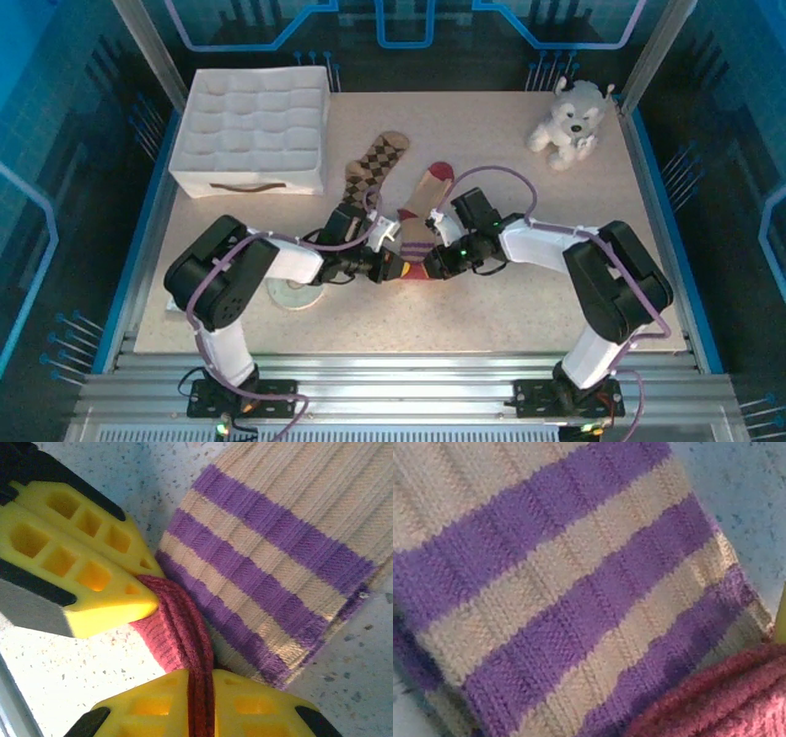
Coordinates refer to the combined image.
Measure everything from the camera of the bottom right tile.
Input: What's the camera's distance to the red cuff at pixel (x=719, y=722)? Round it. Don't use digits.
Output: Four inches
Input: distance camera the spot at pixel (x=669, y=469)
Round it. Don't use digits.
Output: Five inches
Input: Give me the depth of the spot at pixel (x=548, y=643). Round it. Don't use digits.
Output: Four inches
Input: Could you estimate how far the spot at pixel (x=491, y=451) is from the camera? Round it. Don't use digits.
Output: Four inches
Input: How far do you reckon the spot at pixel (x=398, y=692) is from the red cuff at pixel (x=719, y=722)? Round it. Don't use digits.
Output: Two inches
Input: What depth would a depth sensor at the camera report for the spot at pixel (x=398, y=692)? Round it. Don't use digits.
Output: Three inches
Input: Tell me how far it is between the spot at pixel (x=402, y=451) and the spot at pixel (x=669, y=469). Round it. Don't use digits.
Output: Two inches
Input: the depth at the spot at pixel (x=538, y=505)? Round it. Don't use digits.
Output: Four inches
